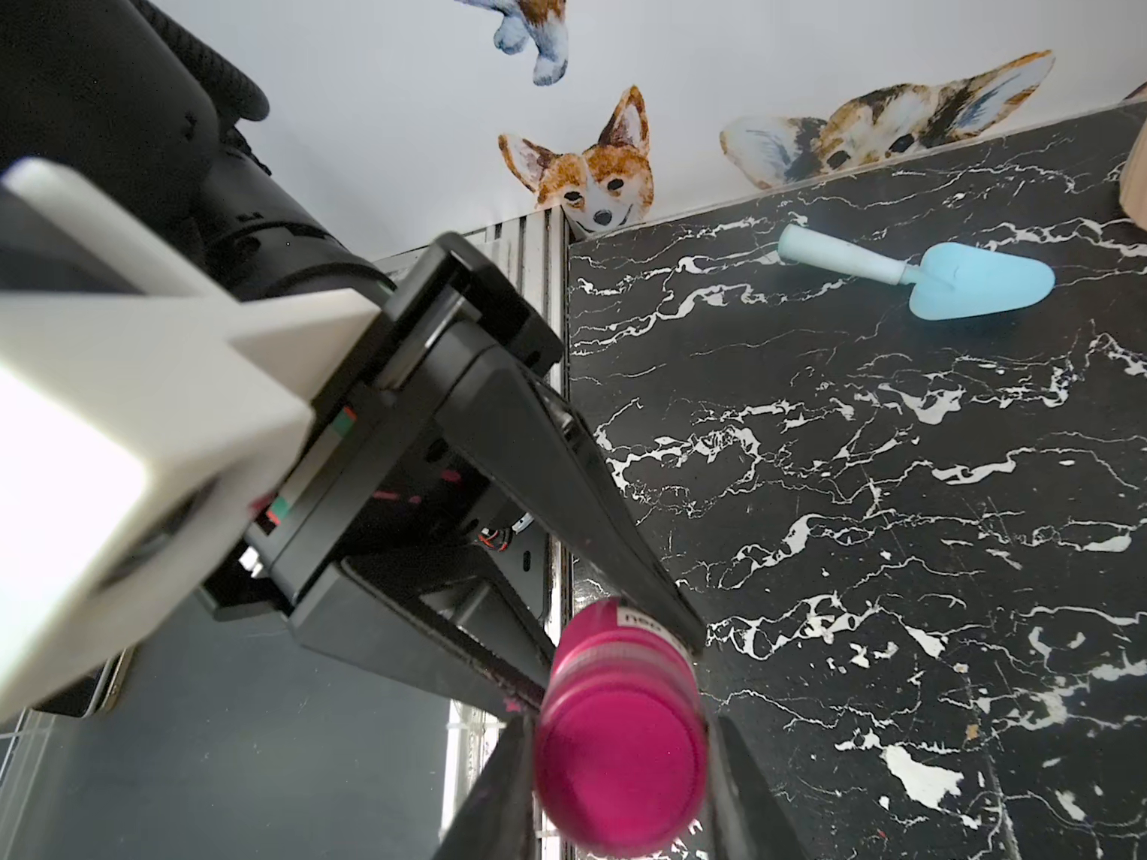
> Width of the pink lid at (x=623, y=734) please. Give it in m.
~0.028 metres
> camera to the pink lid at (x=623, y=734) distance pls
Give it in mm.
~85 millimetres
